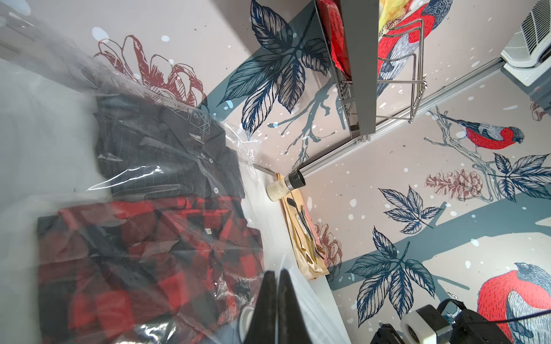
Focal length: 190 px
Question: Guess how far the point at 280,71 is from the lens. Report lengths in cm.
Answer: 46.6

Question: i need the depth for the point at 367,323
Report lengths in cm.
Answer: 77.7

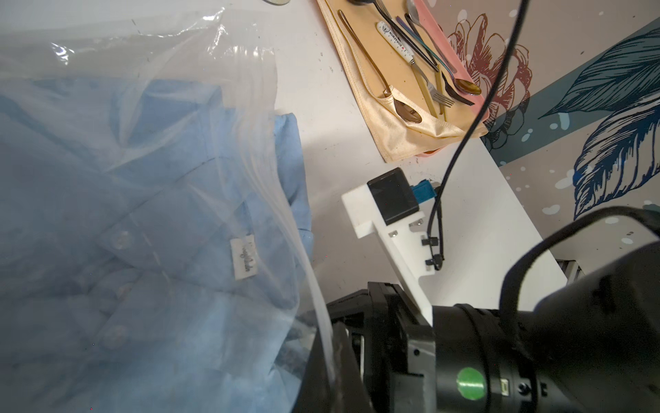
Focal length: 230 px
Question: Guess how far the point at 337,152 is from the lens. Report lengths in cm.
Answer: 28.5

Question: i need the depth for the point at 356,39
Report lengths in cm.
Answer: 35.6

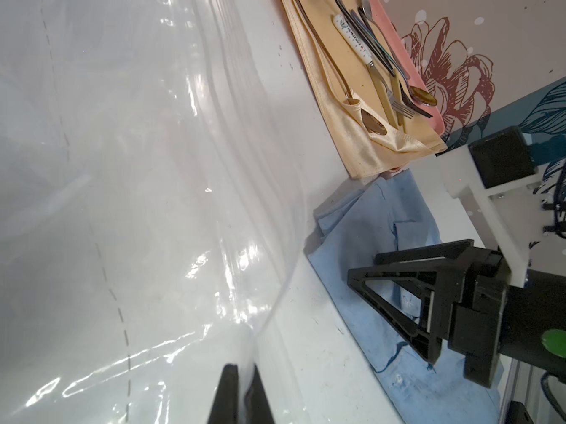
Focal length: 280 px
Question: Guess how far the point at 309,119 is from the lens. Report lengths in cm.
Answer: 34.3

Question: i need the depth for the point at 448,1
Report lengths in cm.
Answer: 50.6

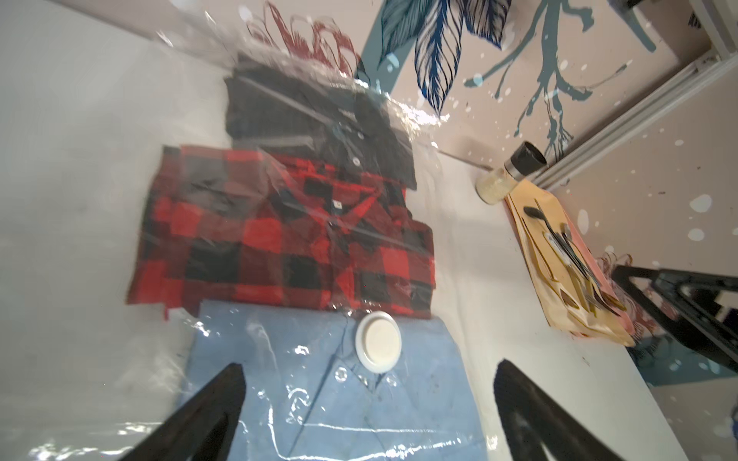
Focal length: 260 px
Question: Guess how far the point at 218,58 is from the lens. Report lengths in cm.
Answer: 41.1

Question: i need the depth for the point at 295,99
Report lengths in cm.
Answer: 40.6

